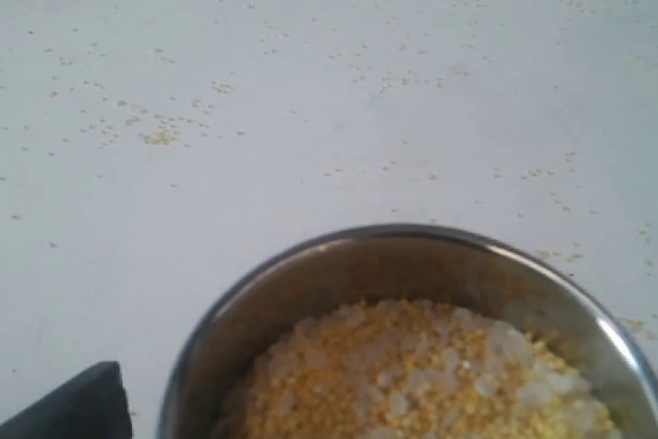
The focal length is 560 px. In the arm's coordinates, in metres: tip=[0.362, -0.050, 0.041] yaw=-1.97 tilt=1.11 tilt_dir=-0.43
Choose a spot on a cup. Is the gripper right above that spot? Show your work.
Cup: at (316, 259)
Going straight down, the gripper lands at: (344, 401)
Gap right in the image ≈ -0.007 m
Gap up in the image ≈ 0.005 m
Image right, in the arm's axes = (cos(yaw), sin(yaw)) = (cos(-1.97), sin(-1.97)) = (-0.389, -0.921)
Image up, in the arm's axes = (-sin(yaw), cos(yaw)) = (0.921, -0.389)
Move = gap right × image right + gap up × image up = -0.007 × (-0.389, -0.921) + 0.005 × (0.921, -0.389) = (0.007, 0.005) m
Target = tip + move = (0.362, -0.050) + (0.007, 0.005) = (0.369, -0.045) m
Distance to move = √(0.007² + 0.005²) = 0.009 m
Lined up (within 0.02 m)? 0.009 < 0.02, so yes
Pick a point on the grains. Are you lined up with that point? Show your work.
Grains: at (430, 437)
Going straight down, the gripper lands at: (344, 401)
Gap right in the image ≈ 0.010 m
Gap up in the image ≈ -0.022 m
Image right, in the arm's axes = (cos(yaw), sin(yaw)) = (cos(-1.97), sin(-1.97)) = (-0.389, -0.921)
Image up, in the arm's axes = (-sin(yaw), cos(yaw)) = (0.921, -0.389)
Move = gap right × image right + gap up × image up = 0.010 × (-0.389, -0.921) + (-0.022) × (0.921, -0.389) = (-0.024, -0.001) m
Target = tip + move = (0.362, -0.050) + (-0.024, -0.001) = (0.338, -0.051) m
Distance to move = √((-0.024)² + (-0.001)²) = 0.024 m
Lined up (within 0.02 m)? 0.024 ≥ 0.02, so no
